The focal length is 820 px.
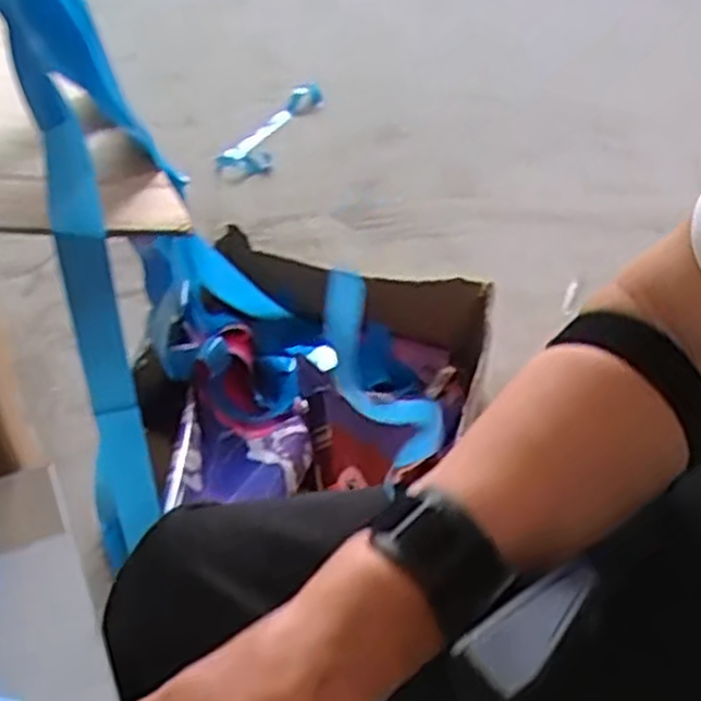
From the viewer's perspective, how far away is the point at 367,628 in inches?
11.41

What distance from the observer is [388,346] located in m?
1.064

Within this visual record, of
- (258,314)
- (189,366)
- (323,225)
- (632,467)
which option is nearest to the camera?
(632,467)

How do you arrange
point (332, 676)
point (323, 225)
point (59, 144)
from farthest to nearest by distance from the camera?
point (323, 225) → point (59, 144) → point (332, 676)

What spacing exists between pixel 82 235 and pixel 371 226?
79.5cm

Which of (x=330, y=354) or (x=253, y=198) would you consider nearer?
(x=330, y=354)

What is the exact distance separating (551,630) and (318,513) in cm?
17.6

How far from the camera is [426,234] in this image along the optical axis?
1366mm

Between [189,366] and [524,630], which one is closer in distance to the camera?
[524,630]

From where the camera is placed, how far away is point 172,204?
2.224ft

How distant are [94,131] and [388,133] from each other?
92.4 cm

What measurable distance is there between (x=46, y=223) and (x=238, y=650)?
437mm

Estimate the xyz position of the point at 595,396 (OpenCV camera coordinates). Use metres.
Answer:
(0.100, 0.019, 0.338)

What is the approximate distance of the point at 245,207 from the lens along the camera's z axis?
131.4 centimetres

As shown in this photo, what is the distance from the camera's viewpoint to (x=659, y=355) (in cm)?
34.1

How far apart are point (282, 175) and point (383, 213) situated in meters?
0.191

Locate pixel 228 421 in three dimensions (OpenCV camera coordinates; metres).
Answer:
(-0.139, 0.081, 0.920)

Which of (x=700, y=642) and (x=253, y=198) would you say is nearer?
(x=700, y=642)

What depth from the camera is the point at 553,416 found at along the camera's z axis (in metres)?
0.336

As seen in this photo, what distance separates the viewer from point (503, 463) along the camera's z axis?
33.0 centimetres

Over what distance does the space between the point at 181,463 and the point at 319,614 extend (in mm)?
541

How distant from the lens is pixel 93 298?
639mm

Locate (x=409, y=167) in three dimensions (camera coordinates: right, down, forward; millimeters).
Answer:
(104, -324, 1475)
